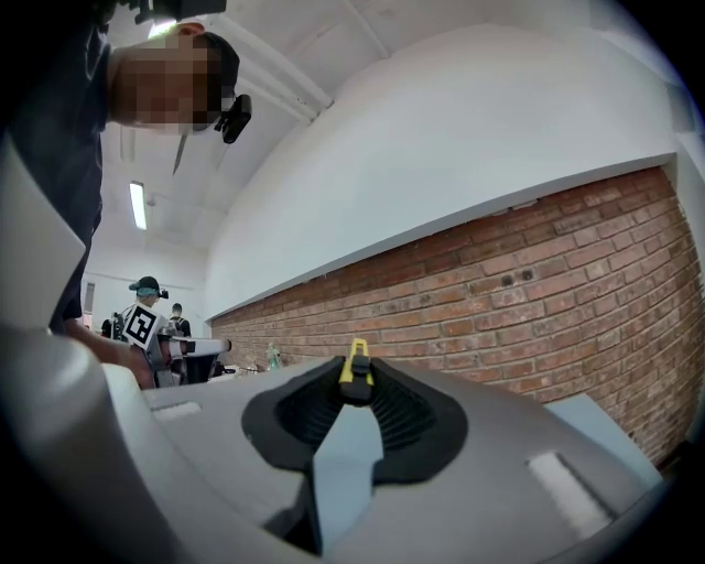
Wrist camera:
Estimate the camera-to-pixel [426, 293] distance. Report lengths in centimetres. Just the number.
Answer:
58.0
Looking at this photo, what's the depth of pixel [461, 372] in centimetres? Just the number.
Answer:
46.9
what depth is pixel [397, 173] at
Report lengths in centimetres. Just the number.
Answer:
54.8
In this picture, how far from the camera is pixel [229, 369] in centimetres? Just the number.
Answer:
130.4
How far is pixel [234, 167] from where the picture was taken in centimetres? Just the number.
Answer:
156.3
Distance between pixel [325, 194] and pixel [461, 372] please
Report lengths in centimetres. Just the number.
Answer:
94.3
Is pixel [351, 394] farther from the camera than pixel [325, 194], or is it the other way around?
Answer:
pixel [325, 194]
